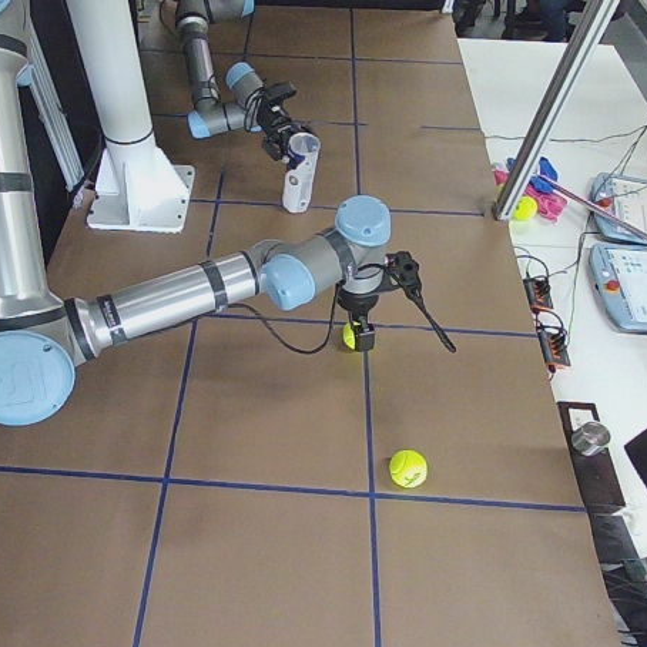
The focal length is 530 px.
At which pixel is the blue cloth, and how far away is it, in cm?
(547, 171), 170.1 cm
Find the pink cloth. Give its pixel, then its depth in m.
(552, 205), 1.602 m
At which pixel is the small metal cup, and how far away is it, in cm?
(587, 438), 108.0 cm
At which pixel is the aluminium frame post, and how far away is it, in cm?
(528, 160), 128.2 cm
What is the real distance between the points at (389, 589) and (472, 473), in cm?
28.0
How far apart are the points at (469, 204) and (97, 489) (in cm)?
120.6
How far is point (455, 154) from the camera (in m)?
1.616
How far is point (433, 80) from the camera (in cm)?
185.7
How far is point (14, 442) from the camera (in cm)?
106.7
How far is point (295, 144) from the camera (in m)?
1.309
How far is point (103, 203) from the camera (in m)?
1.450
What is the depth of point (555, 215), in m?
1.584
